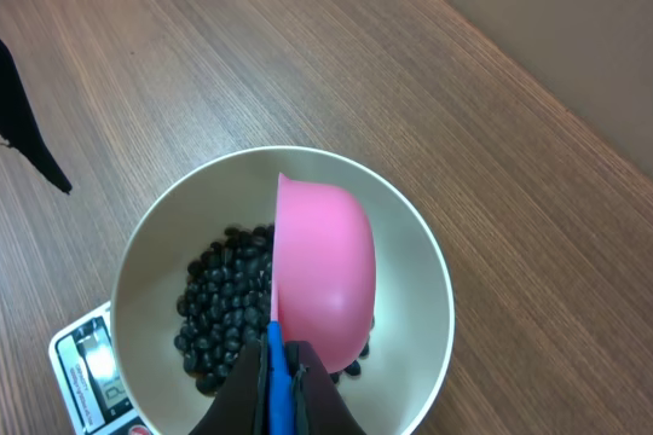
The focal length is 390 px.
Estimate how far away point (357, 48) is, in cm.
39.2
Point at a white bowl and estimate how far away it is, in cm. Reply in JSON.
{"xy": [224, 195], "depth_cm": 24.3}
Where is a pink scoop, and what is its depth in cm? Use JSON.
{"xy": [323, 242], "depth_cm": 13.2}
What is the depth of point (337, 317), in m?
0.126
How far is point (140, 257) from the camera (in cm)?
21.2
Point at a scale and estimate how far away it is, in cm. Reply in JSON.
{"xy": [103, 412], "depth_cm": 25.0}
